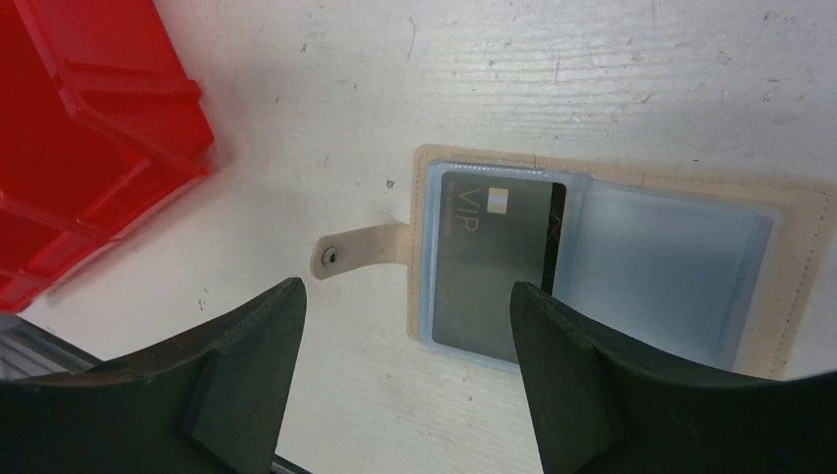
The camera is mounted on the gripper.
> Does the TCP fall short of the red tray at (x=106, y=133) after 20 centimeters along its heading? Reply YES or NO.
NO
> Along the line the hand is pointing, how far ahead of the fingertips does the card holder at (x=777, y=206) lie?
0.9 inches
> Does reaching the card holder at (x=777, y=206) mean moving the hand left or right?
right
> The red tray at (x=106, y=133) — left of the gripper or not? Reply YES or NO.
YES
